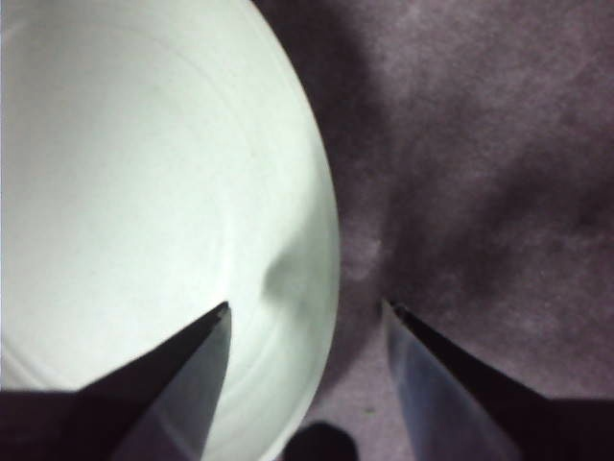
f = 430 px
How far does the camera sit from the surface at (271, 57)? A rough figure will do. 12 centimetres
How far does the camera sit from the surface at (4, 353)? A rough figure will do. 19 centimetres
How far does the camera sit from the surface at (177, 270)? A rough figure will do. 15 centimetres
